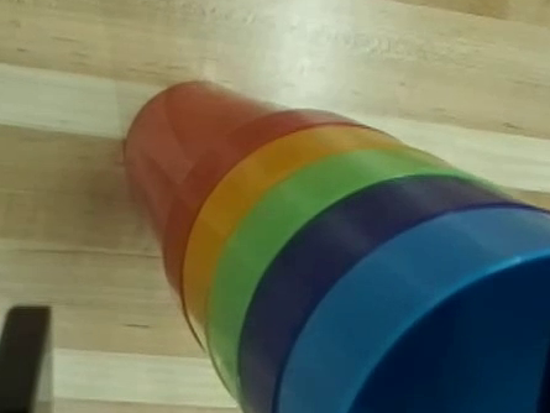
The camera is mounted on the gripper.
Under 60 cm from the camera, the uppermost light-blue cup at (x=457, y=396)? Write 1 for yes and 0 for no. 1
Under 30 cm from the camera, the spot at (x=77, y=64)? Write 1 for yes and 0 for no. 0
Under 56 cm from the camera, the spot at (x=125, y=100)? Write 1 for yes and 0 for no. 1
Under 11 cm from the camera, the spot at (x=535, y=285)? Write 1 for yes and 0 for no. 0
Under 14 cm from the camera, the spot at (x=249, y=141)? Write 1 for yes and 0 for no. 0
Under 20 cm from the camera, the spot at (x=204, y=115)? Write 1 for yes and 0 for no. 0
